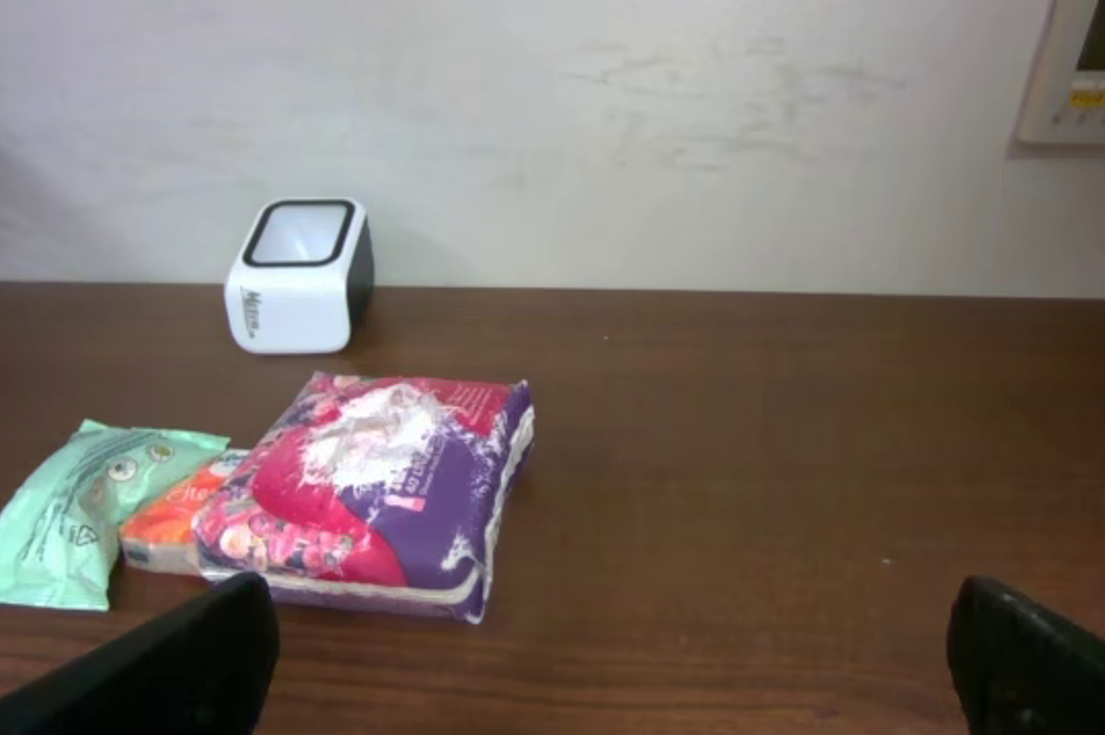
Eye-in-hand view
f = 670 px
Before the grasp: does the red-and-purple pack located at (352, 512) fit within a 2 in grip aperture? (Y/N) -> N.
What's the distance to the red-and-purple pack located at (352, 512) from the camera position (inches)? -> Approximately 10.8 in.
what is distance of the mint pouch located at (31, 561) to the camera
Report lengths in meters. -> Approximately 0.279 m.
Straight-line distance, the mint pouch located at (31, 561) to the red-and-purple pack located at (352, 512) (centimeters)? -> Approximately 14.0 cm.
